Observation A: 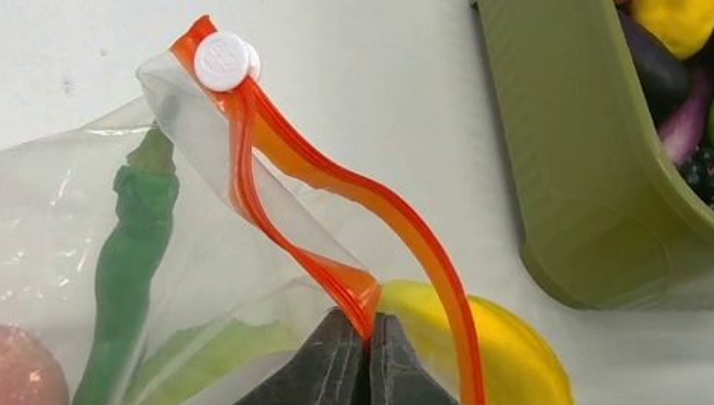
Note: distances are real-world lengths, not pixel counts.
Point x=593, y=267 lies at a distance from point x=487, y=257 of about 8 centimetres.
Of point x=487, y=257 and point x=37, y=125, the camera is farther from point x=487, y=257.
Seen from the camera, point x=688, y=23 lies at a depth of 54 centimetres.
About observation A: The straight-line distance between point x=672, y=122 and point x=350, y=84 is 27 centimetres.
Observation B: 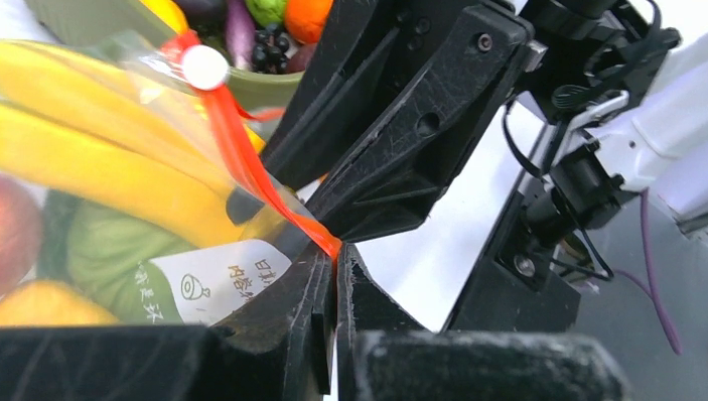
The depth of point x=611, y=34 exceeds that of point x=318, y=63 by 6 centimetres.
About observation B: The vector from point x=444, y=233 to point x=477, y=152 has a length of 17 centimetres.
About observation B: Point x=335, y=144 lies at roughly 20 centimetres from the camera.
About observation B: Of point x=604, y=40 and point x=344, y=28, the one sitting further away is point x=604, y=40.
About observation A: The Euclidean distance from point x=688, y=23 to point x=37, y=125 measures 50 centimetres.
